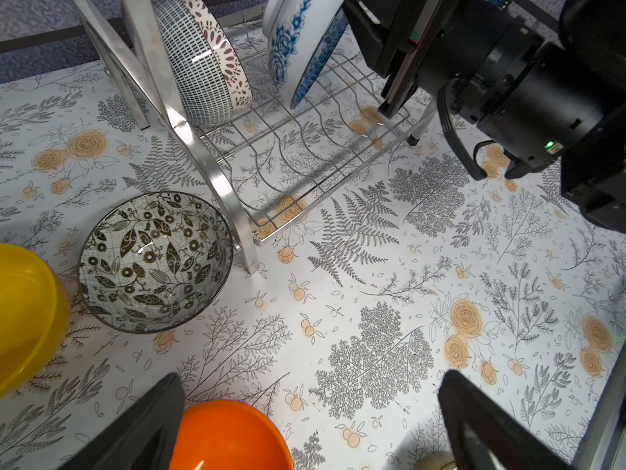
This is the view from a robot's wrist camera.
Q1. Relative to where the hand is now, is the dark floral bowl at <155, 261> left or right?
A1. For the dark floral bowl at <155, 261>, it's left.

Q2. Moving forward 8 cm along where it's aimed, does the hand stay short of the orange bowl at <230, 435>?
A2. no

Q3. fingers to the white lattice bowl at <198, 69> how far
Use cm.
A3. About 25.1 cm straight-line.

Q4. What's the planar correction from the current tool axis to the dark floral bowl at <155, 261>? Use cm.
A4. Shift 15.5 cm left and 5.5 cm down.

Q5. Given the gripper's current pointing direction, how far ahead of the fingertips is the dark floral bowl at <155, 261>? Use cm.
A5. Approx. 16.3 cm.

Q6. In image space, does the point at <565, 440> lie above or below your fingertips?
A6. The point at <565, 440> appears below the fingertips in the frame.

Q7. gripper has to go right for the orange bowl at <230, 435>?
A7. no

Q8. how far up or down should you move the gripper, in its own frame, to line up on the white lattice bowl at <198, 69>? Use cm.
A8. Move the gripper 10.4 cm up.

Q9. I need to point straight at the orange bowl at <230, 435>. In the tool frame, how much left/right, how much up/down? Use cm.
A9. It's 6.4 cm left and 14.4 cm down in the gripper's frame.

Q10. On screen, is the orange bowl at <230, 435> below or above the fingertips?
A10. In the image, the orange bowl at <230, 435> is below the fingertips.

